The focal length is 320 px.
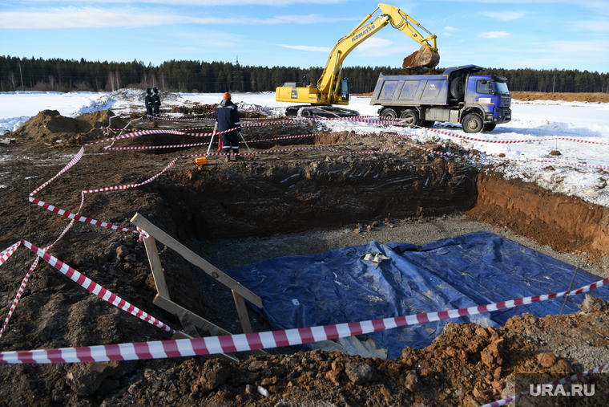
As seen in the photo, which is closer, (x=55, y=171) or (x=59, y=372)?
(x=59, y=372)

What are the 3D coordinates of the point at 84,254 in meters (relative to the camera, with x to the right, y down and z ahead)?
(-2.87, 0.66, 4.21)

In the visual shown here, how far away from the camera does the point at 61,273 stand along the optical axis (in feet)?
12.5

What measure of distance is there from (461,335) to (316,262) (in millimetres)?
3687

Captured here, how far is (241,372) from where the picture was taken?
2.64m

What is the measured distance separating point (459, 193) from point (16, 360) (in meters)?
9.63

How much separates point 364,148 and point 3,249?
886 centimetres

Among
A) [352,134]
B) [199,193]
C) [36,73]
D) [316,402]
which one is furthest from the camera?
[36,73]

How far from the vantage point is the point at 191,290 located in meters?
4.81

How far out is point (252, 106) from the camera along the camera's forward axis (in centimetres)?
2581

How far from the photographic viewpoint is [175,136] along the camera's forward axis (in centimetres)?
1324

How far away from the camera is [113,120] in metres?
14.8

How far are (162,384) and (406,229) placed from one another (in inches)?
272

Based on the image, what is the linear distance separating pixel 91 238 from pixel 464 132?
13.6 m

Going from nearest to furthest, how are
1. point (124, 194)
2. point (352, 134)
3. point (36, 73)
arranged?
point (124, 194), point (352, 134), point (36, 73)

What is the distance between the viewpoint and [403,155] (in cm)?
945

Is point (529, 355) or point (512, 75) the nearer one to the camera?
point (529, 355)

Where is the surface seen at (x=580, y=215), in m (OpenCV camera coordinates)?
(6.30, 0.27, 7.36)

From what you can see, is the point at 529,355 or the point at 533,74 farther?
the point at 533,74

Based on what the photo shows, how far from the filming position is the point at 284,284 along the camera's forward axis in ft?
19.5

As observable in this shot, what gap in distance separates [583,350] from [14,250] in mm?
5888

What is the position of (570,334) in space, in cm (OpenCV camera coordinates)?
(274, 134, 332)

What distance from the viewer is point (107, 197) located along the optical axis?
6211 millimetres
